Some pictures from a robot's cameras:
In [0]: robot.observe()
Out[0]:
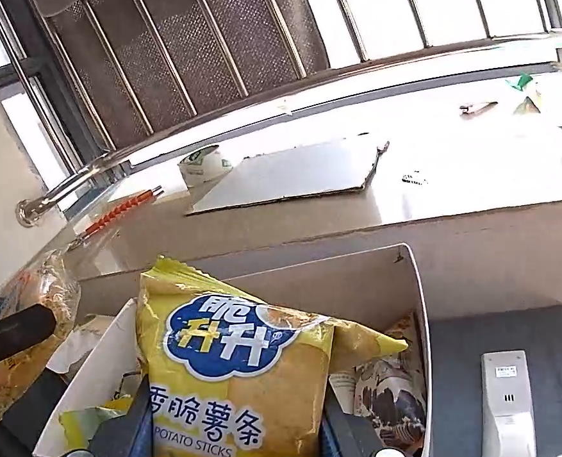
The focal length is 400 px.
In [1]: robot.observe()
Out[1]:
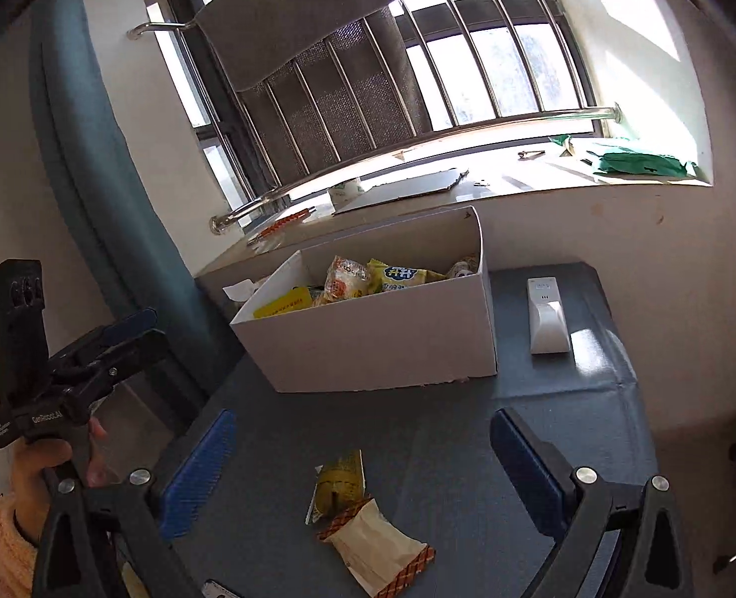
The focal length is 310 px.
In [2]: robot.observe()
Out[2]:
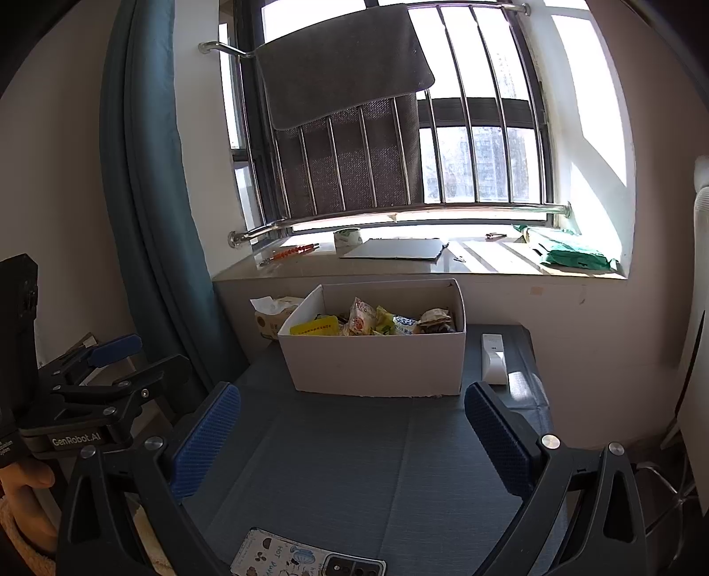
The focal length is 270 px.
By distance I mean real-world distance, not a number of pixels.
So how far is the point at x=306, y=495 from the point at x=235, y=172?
110.0cm.
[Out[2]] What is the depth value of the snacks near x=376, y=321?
50.1cm.
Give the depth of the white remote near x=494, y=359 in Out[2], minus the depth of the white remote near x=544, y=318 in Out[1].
12.1cm.
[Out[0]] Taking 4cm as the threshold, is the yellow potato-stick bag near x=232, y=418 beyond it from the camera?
Yes.
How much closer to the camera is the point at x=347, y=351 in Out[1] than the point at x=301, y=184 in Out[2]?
72.0cm.
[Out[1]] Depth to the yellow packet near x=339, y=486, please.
21.0cm.
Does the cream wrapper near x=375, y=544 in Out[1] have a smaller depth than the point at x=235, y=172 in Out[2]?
Yes.
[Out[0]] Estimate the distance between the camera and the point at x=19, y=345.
15.8cm.
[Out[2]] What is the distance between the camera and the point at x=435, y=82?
64.7cm.
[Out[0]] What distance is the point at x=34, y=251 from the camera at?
76.8cm.
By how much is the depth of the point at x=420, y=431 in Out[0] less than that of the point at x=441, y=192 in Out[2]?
67.1cm.
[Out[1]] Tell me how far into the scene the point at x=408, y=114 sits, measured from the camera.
76.8cm.
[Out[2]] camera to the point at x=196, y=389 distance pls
81.5cm.
